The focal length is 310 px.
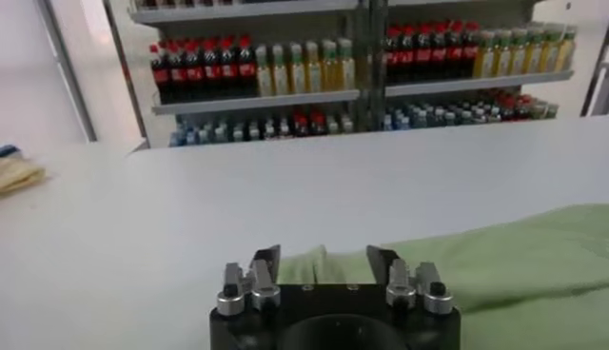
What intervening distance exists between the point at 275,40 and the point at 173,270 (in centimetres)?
139.2

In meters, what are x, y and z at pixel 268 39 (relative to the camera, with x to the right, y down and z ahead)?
(-0.184, -0.657, 1.480)

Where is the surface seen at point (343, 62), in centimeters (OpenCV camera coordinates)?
(14.9, -48.5, 130.9)

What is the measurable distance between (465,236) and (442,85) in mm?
1181

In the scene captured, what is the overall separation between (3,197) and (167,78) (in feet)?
2.922

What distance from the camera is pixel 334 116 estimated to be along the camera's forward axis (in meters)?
1.553

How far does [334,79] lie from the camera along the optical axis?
4.382 ft

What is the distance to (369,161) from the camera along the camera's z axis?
51.1 cm

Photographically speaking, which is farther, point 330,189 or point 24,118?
point 24,118

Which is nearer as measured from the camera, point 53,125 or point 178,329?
point 178,329

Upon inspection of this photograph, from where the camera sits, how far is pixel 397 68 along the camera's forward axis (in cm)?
134.2

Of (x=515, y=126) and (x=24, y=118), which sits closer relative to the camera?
(x=515, y=126)

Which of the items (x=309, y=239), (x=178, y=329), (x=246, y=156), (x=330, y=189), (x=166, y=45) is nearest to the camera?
(x=178, y=329)

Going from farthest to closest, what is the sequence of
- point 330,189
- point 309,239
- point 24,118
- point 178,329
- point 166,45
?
point 24,118, point 166,45, point 330,189, point 309,239, point 178,329

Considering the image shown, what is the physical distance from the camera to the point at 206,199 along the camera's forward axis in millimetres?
427

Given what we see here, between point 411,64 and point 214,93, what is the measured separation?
850mm

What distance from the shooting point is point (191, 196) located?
436 mm

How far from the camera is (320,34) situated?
1.494m

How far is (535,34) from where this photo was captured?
1.322 metres

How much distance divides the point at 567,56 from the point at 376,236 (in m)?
1.590

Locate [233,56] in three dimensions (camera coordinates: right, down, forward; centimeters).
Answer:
(-29.7, -48.6, 124.9)

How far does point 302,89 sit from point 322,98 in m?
0.092

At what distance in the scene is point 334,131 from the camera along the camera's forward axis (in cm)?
141.7
